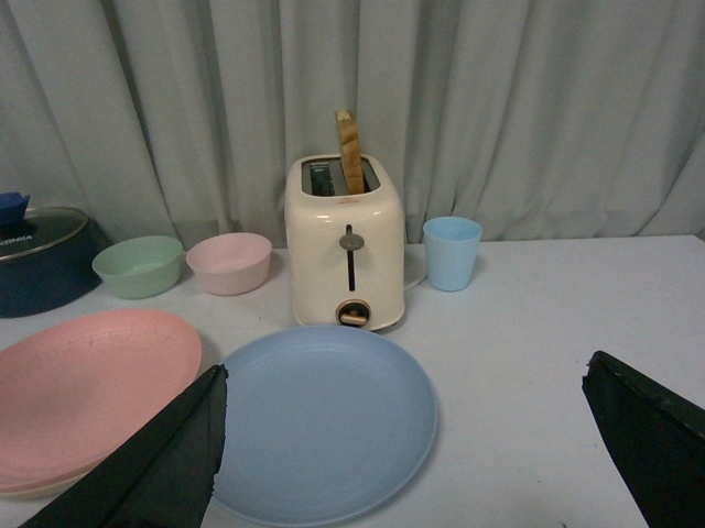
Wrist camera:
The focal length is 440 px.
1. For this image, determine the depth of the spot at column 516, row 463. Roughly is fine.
approx. 37 cm
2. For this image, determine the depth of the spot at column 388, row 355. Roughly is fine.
approx. 46 cm
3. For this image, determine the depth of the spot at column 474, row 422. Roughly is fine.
approx. 41 cm
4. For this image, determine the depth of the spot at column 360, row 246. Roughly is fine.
approx. 44 cm
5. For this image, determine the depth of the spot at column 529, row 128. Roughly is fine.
approx. 62 cm
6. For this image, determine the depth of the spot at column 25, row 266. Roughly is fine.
approx. 54 cm
